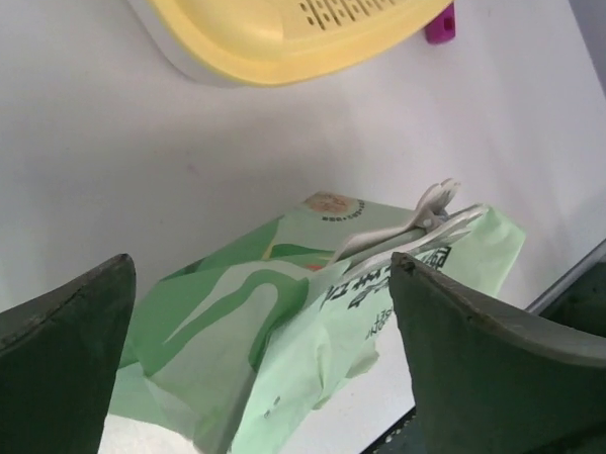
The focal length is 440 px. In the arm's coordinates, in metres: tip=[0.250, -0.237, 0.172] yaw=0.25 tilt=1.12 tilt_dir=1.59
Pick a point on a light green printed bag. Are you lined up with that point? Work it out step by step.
Light green printed bag: pixel (256, 327)
Spot straight below the gripper: (161, 280)
Error right in the image ≈ 0.012 m
Error up in the image ≈ -0.023 m
Image right, in the arm's axes = (cos(yaw), sin(yaw)) = (cos(0.25), sin(0.25)) = (0.969, 0.247)
Image up, in the arm's axes = (-sin(yaw), cos(yaw)) = (-0.247, 0.969)
Move = error right × image right + error up × image up = 0.012 × (0.969, 0.247) + (-0.023) × (-0.247, 0.969) = (0.017, -0.019) m
New position = tip + move = (0.250, -0.237) + (0.017, -0.019) = (0.267, -0.256) m
Length of the move = √(0.017² + (-0.019)²) = 0.025 m
Lined up (within 0.02 m)? 0.025 ≥ 0.02, so no
